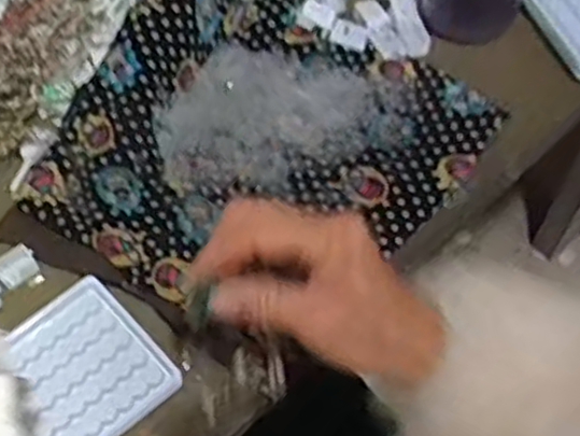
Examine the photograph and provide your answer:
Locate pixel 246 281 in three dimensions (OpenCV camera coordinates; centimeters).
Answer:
(-2.2, 3.2, 39.7)

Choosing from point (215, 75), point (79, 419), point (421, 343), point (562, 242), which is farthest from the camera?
point (562, 242)

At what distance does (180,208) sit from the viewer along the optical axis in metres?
0.538

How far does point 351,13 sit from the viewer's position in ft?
2.050

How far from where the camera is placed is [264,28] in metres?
0.616

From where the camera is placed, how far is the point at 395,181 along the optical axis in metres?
0.549

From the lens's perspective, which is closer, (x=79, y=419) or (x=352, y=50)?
(x=79, y=419)

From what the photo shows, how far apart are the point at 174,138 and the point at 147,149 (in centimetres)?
2.3

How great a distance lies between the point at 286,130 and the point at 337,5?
0.122m

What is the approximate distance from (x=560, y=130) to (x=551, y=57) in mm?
65

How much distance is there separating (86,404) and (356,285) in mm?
181

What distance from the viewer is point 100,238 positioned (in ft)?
1.667

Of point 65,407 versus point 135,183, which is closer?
point 65,407

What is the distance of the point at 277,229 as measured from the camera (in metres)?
0.400

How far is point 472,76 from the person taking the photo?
1.959 feet

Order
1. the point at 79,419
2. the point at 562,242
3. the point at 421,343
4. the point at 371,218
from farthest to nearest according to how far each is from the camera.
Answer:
the point at 562,242, the point at 371,218, the point at 79,419, the point at 421,343

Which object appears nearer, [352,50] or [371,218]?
[371,218]

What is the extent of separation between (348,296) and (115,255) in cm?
18.1

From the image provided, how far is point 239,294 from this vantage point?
39.9 cm

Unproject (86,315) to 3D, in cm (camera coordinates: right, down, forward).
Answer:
(-12.6, 6.1, 48.5)

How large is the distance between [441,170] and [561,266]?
0.838 meters

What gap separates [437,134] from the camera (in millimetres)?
567

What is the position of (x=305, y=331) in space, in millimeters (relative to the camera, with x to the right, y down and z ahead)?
(7, 56, 398)
